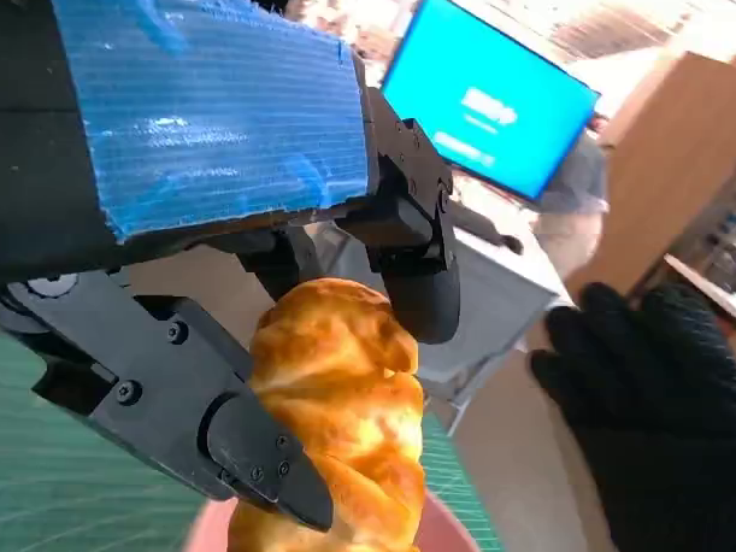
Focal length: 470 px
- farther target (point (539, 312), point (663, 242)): Point (663, 242).
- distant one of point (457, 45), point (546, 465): Point (546, 465).
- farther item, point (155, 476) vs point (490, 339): Point (490, 339).
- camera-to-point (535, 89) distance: 120 centimeters.
